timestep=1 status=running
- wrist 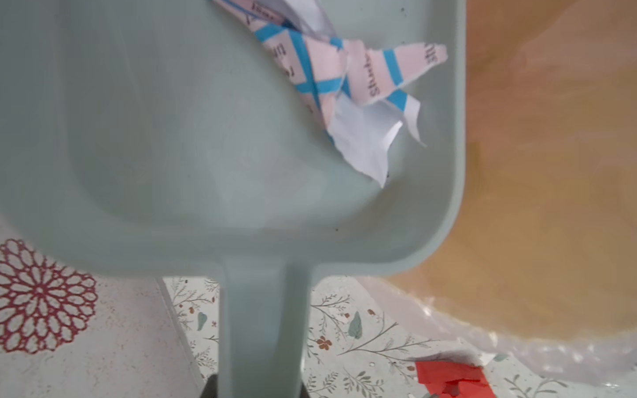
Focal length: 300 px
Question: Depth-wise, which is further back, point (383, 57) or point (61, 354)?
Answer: Point (61, 354)

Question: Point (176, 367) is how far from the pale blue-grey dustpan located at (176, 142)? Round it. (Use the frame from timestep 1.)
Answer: 56 centimetres

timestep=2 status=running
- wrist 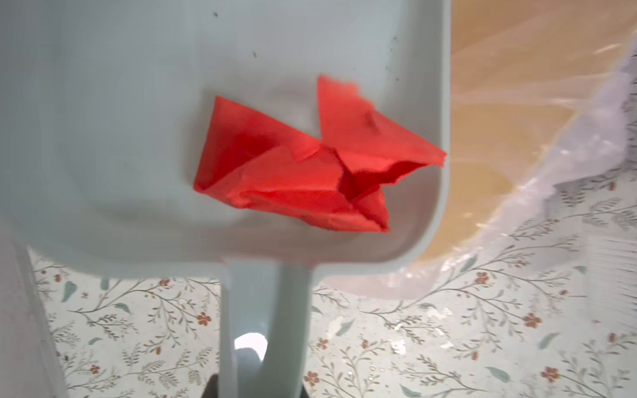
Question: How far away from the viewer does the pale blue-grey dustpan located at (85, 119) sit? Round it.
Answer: 7 centimetres

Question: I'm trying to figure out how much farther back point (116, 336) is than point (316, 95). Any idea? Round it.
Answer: 26 centimetres

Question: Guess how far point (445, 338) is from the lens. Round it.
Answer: 41 centimetres

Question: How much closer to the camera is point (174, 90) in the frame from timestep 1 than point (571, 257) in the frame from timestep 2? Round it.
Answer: 35 centimetres

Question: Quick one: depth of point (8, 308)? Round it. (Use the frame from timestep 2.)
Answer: 36 centimetres

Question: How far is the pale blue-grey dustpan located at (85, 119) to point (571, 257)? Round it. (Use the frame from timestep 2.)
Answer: 52 centimetres

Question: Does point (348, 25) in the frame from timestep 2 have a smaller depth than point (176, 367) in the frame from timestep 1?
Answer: Yes

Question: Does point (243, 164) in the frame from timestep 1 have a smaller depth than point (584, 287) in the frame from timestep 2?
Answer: Yes

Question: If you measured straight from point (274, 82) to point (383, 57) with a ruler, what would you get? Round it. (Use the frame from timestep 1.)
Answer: 4 centimetres

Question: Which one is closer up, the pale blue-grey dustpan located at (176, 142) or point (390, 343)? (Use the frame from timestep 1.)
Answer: The pale blue-grey dustpan located at (176, 142)

